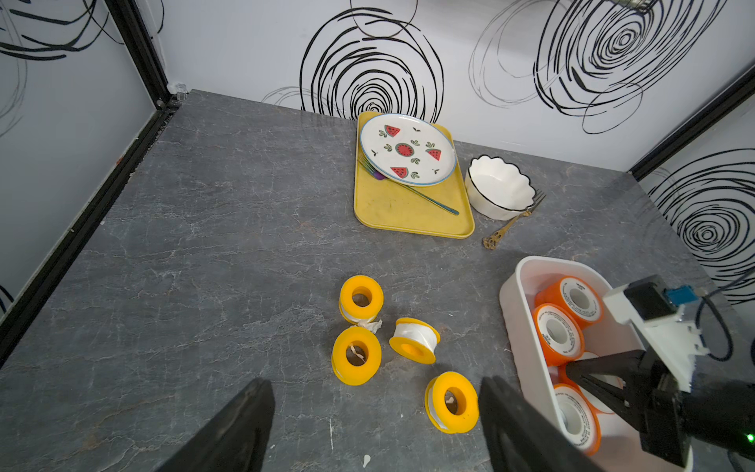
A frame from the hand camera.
how far do the fingers have to go forward to get to the storage box @ [510, 297]
=> 9.5 inches.
Is the tool tip left of the storage box @ [510, 297]? (yes/no)
=> Yes.
